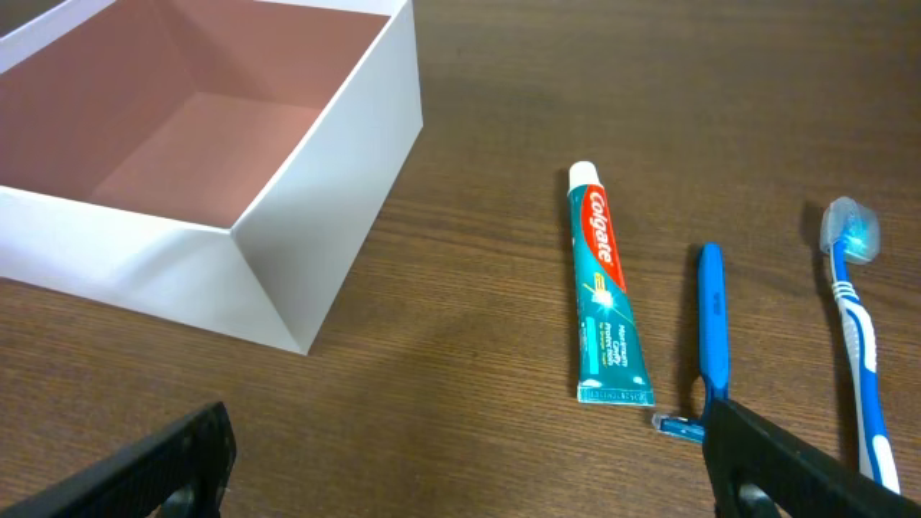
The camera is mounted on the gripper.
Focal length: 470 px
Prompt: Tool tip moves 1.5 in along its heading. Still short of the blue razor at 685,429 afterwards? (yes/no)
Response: yes

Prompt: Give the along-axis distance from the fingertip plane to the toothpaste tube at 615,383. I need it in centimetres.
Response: 9.5 cm in the pointing direction.

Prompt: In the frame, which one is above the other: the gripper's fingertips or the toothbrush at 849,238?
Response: In the frame, the toothbrush at 849,238 is above the gripper's fingertips.

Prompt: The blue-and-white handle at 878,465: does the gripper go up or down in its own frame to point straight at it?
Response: It's down.

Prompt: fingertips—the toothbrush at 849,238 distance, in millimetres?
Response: About 268 mm.

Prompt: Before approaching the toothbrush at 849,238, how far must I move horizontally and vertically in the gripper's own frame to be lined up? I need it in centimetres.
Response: The alignment correction needed for the toothbrush at 849,238 in the tool frame is 21.2 cm to the right and 2.3 cm down.

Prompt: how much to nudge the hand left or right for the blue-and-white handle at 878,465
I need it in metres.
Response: 0.167 m to the right or so.

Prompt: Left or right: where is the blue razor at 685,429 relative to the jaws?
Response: For the blue razor at 685,429, it's right.

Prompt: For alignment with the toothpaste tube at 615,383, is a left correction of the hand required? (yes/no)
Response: no

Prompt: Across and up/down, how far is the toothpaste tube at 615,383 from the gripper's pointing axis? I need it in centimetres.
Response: The gripper should go 7.0 cm to the right and 6.6 cm down.

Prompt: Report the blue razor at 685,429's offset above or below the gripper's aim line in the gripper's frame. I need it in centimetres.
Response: The up/down offset of the blue razor at 685,429 from the tool axis, in the end effector's frame, is 7.6 cm down.

